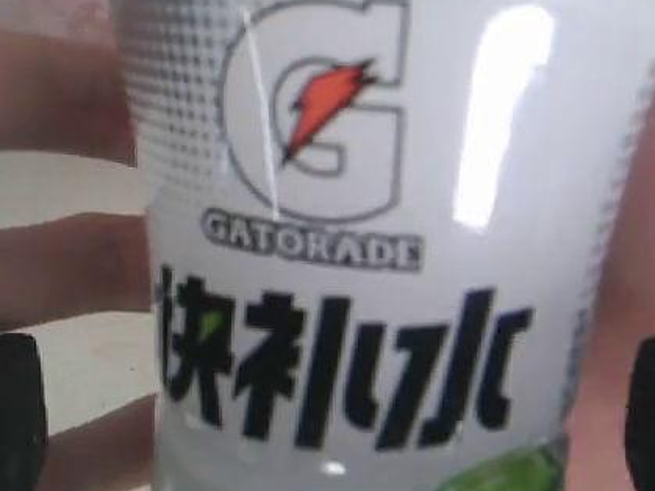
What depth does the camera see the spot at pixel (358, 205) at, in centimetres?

7.8 centimetres

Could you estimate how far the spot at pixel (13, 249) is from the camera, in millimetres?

126 millimetres

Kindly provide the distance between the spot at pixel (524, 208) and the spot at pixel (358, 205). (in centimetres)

1.8 centimetres

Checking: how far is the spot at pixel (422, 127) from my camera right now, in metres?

0.076 metres

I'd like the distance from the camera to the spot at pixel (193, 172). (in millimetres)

84 millimetres

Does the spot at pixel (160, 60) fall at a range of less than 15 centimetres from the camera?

Yes

